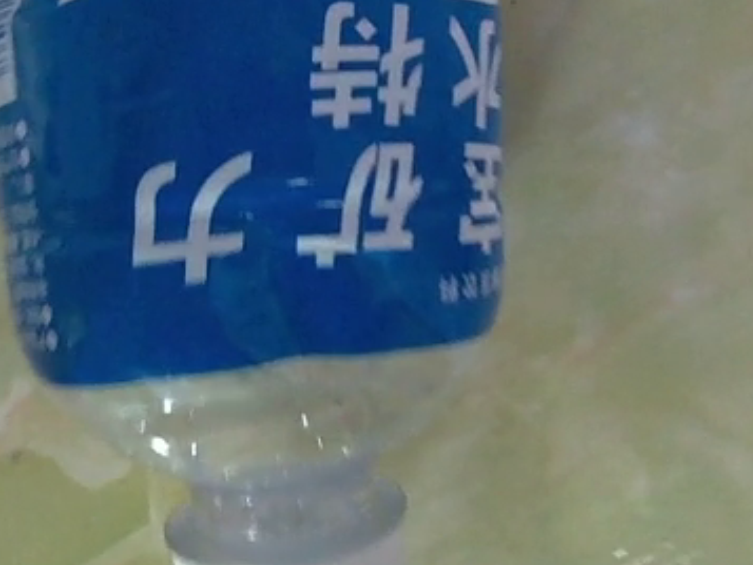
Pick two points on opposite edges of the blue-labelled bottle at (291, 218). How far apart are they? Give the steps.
Real size ≈ 5.5 cm
Edge pixels: (8, 239), (500, 204)
Apparent size = √((500 − 8)² + (239 − 204)²) = 493 px
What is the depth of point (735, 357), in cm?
13.9
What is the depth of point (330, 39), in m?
0.081
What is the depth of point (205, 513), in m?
0.100
